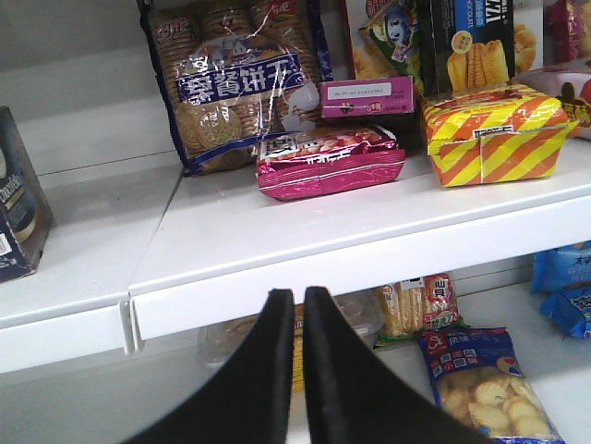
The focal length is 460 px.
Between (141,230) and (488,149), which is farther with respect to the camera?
(141,230)

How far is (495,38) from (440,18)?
2.37 inches

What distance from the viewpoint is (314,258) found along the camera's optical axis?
0.955 feet

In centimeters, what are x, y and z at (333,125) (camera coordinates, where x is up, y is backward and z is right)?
(8.3, -45.3, 4.0)

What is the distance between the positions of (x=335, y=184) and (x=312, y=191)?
0.065 feet

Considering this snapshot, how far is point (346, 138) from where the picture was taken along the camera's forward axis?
38.1 cm

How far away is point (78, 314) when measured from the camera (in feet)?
0.98

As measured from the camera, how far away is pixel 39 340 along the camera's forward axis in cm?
29.8

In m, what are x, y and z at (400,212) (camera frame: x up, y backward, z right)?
(-0.003, -0.321, 0.075)

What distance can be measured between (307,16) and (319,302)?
0.48 m

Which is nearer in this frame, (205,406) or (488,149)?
(205,406)

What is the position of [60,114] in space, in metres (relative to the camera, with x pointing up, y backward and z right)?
(0.120, -0.585, -0.296)

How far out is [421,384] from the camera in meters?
0.57

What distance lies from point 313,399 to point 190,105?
457 mm

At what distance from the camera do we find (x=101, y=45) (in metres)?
0.56

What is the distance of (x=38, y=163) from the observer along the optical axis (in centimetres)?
60.2

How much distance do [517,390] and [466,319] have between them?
6.86 inches

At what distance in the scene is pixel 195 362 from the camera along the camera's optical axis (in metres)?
0.69

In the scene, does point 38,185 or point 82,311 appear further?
point 38,185

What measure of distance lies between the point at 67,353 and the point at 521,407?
1.420 ft

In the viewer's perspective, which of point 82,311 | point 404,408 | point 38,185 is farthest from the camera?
point 38,185

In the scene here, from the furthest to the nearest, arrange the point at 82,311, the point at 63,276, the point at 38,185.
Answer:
the point at 38,185 → the point at 63,276 → the point at 82,311

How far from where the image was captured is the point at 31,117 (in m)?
0.58
